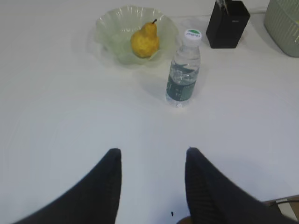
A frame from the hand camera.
(1) how far is it the yellow pear near 145,40 to the pale-green ruffled plate near 108,24
Roughly is fine. Tell me briefly.
Solution: ~12 cm
(2) I'd like to know the width of the yellow pear near 145,40. Roughly is fine. Tell me briefly.
Solution: My estimate is 7 cm.
(3) How far is the black pen holder near 227,24 from me, looking through this camera? Roughly is fine. Tell me briefly.
Solution: Close to 58 cm.
(4) If I'm looking through this camera, how far away is the pale-green ruffled plate near 108,24? Roughly is fine. Tell me briefly.
Solution: Approximately 60 cm.
(5) depth from camera for the yellow pear near 145,40
Roughly is fine. Tell me briefly.
Solution: I'd say 55 cm.
